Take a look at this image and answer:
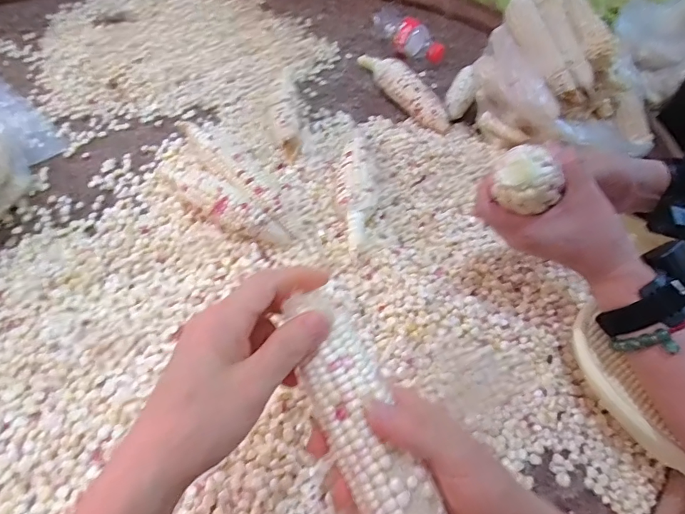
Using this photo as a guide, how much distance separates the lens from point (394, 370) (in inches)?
16.07

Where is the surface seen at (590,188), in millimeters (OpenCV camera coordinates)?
(198, -55, 348)

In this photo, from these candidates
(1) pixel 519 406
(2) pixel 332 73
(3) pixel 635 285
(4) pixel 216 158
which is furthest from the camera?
(2) pixel 332 73

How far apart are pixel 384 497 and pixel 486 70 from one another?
587mm

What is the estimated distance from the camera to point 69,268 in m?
0.478

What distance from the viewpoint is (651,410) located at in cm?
36.7

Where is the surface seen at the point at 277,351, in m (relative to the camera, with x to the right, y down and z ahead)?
(-0.032, 0.047, 0.219)

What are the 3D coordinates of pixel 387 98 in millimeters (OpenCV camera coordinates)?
(76, -271, 745)

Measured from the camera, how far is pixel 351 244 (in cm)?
48.5

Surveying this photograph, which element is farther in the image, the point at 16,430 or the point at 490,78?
the point at 490,78

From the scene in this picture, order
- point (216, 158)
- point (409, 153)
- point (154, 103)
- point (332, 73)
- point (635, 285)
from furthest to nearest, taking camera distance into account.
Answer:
1. point (332, 73)
2. point (154, 103)
3. point (409, 153)
4. point (216, 158)
5. point (635, 285)

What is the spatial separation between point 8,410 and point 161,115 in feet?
1.467

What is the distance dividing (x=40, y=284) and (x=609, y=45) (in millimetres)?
697

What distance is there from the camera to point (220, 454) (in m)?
0.204

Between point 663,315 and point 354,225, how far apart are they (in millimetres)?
293

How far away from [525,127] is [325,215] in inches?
12.16

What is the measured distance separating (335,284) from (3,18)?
2.734ft

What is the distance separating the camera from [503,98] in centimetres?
59.7

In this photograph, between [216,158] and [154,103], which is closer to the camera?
[216,158]

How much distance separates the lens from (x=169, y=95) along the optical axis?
0.683 metres

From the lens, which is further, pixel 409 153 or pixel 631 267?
pixel 409 153

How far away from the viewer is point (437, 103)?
0.681 metres

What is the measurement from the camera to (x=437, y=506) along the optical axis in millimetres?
230
